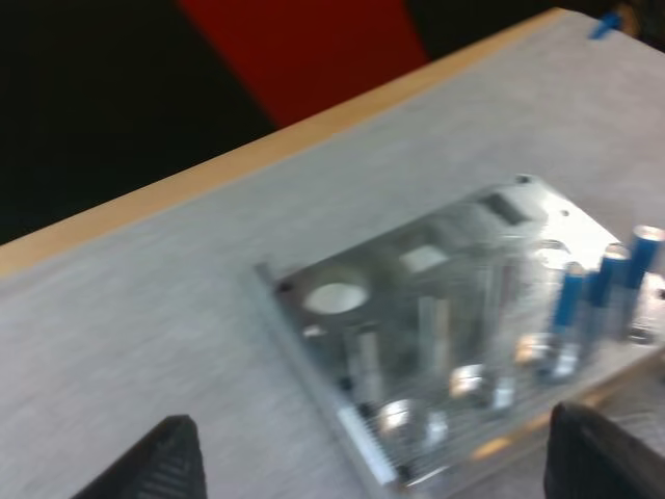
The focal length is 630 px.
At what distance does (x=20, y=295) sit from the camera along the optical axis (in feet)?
1.755

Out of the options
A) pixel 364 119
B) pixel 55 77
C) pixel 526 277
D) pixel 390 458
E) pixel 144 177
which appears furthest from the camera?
pixel 144 177

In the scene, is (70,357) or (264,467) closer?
(264,467)

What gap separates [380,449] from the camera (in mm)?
360

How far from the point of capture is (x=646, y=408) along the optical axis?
424mm

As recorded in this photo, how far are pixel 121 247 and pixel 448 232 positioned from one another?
0.290 metres

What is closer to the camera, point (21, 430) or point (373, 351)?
point (373, 351)

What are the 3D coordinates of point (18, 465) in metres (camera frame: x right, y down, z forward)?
(-0.221, 0.138, 0.431)

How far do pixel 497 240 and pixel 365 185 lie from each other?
0.558 ft

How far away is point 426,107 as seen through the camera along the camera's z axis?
67.2cm

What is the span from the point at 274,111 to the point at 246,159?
34.8 centimetres

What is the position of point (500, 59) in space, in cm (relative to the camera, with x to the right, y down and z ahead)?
(17.5, -22.8, 72.0)

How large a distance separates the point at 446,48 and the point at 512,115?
0.504m

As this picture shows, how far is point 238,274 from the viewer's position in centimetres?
53.1

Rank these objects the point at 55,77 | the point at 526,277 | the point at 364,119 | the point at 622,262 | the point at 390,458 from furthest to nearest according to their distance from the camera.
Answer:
the point at 55,77 > the point at 364,119 > the point at 526,277 > the point at 622,262 > the point at 390,458

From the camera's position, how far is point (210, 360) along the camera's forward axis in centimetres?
47.5

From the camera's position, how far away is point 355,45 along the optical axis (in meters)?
0.981

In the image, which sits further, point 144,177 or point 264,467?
point 144,177

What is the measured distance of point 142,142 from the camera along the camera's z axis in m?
0.849

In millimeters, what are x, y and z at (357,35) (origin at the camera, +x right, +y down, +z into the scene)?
(19, -346, 974)

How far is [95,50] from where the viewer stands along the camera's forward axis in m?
0.748

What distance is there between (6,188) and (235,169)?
0.327 m

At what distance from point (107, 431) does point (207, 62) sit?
0.559 m
